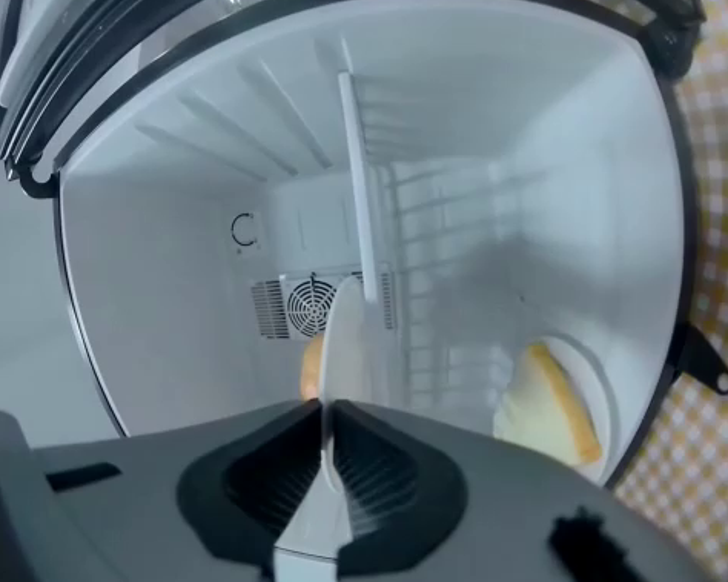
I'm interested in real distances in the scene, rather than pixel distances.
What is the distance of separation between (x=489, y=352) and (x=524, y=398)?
0.112 m

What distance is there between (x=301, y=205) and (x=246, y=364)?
24.8 cm

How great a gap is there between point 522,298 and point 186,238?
0.397m

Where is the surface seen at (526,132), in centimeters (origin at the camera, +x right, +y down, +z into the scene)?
(15.6, -14.4, 17.2)

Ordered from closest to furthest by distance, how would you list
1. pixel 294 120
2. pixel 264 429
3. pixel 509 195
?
1. pixel 264 429
2. pixel 294 120
3. pixel 509 195

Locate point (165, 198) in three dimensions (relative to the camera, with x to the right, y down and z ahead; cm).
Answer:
(-21.1, -10.0, 18.4)

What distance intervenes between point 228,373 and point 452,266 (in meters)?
0.328

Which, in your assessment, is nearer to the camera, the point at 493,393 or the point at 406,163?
the point at 406,163

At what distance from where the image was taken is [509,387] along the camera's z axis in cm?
22.2

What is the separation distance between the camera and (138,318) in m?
0.160

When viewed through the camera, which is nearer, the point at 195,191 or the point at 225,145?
the point at 225,145

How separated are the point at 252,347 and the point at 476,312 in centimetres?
32.5

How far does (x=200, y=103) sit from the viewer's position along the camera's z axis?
3.43 inches

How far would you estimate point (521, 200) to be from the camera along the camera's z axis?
0.228 meters

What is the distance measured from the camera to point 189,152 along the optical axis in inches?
5.30

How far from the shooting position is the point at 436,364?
0.315 meters

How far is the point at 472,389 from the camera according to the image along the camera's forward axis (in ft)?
1.037

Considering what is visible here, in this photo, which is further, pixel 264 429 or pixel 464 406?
pixel 464 406

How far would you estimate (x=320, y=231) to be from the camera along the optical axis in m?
0.290

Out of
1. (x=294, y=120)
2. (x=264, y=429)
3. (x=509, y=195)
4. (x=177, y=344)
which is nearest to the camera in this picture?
(x=264, y=429)

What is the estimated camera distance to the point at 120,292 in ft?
0.466

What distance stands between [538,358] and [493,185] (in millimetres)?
198

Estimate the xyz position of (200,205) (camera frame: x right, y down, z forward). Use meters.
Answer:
(-0.203, -0.109, 0.237)
